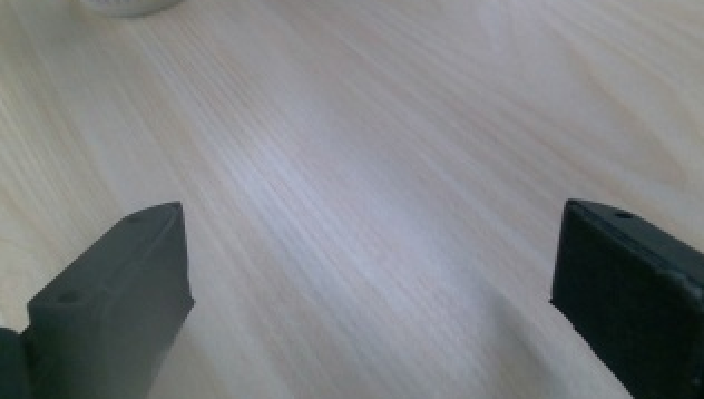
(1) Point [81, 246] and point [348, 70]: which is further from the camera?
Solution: Point [348, 70]
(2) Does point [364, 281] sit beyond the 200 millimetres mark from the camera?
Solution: No
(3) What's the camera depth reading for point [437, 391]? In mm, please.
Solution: Approx. 115 millimetres
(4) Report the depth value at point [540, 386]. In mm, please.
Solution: Approx. 115 millimetres
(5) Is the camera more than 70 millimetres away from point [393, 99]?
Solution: Yes
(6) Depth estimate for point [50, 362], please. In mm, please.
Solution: Approx. 62 millimetres
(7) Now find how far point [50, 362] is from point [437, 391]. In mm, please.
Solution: Approx. 84 millimetres
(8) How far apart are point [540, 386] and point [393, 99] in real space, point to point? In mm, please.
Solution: Approx. 93 millimetres
